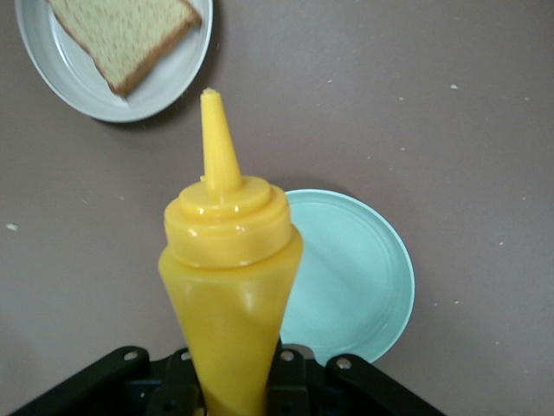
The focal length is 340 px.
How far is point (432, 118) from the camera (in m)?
0.308
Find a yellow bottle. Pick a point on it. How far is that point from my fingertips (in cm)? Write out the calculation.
Where the fingertips would meet: at (257, 331), depth ≈ 16.4 cm
Yellow bottle: at (229, 260), depth ≈ 8.4 cm
Ahead = object depth - fingertip depth = 8.4 - 16.4 = -8.0 cm
Right of the fingertips ≈ -0.2 cm
Down from the fingertips ≈ -4.7 cm
Total distance = √(ahead² + right² + down²) = √((-8.0)² + (-0.2)² + (-4.7)²) = 9.3 cm
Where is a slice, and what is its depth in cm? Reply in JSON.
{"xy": [125, 35], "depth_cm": 31.6}
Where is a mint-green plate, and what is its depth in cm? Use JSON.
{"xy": [351, 301], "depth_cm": 34.8}
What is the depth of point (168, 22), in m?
0.308
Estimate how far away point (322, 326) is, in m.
0.357
